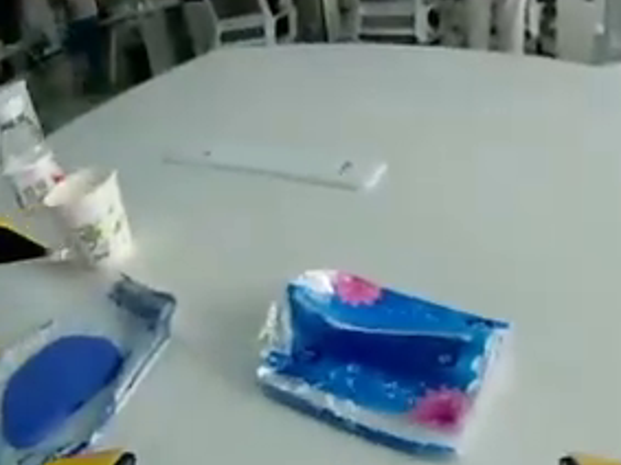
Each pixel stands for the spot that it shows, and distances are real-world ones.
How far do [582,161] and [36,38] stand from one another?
545.3 cm

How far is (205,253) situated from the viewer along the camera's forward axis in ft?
1.34

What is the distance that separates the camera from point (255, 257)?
1.284 ft

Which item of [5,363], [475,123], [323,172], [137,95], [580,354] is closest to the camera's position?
[580,354]

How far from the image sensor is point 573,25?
2241mm

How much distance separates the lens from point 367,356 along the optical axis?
0.27 meters

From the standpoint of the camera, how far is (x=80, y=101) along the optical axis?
4178mm

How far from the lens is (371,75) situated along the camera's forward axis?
30.42 inches

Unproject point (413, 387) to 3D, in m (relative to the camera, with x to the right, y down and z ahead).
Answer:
(0.059, 0.088, 0.250)

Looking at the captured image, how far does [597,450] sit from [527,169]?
319mm

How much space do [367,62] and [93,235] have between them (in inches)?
25.46

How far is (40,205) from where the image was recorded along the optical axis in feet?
1.31

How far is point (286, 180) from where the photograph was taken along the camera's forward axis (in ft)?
1.62

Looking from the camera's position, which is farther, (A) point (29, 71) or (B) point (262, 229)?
(A) point (29, 71)

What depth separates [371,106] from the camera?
0.65 meters

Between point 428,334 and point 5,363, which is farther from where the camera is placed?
point 5,363

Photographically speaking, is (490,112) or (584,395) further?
(490,112)

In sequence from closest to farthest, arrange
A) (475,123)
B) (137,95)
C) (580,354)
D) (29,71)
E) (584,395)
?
1. (584,395)
2. (580,354)
3. (475,123)
4. (137,95)
5. (29,71)

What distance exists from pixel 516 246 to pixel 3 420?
1.376ft

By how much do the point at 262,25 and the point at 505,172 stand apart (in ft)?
9.30

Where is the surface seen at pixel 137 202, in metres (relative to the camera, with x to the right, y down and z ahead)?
(-0.202, -0.036, 0.515)

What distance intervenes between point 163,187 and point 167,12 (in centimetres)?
407.3

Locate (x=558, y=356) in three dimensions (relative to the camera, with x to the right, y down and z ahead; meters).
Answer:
(0.157, 0.078, 0.258)
